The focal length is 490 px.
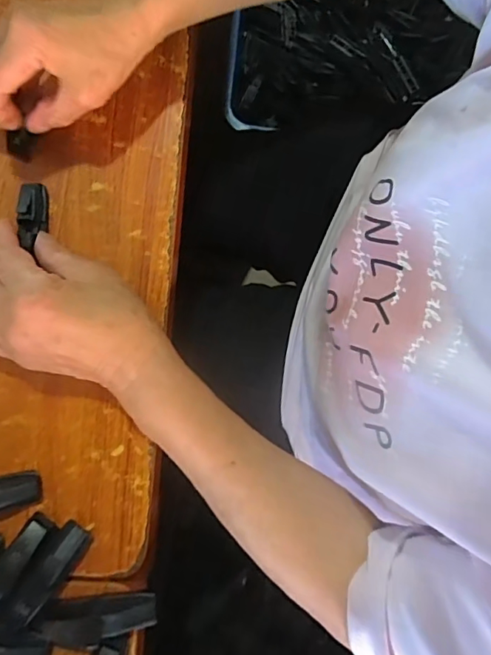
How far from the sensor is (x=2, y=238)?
33.3 cm

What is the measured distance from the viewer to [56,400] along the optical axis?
37.8 cm

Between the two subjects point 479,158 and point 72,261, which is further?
point 72,261

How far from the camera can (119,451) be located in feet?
1.235

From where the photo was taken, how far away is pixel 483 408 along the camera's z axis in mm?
228

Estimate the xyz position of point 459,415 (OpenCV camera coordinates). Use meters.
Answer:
(0.102, 0.038, 0.244)

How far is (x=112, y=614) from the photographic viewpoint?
361mm

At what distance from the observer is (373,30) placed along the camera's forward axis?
2.497 ft

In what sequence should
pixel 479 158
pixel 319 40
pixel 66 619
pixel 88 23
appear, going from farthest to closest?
pixel 319 40 > pixel 66 619 > pixel 88 23 > pixel 479 158

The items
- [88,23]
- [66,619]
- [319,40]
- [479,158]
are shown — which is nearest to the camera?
[479,158]

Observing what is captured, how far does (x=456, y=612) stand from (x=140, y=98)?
1.256 ft

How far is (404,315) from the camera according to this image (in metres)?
0.294

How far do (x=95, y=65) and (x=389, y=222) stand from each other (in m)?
0.224

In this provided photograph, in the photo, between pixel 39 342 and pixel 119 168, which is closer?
pixel 39 342

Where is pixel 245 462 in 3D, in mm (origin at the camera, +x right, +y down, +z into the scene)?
(1, 81, 343)

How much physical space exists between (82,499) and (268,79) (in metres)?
0.622

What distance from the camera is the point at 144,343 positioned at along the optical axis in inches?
12.95

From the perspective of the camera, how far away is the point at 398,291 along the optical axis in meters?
0.304

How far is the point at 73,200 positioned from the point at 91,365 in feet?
0.437

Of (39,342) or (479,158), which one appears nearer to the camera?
(479,158)

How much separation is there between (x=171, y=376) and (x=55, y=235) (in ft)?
0.480

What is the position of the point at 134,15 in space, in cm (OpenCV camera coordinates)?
(-7.6, -21.4, 30.4)

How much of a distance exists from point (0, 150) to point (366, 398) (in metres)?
0.331
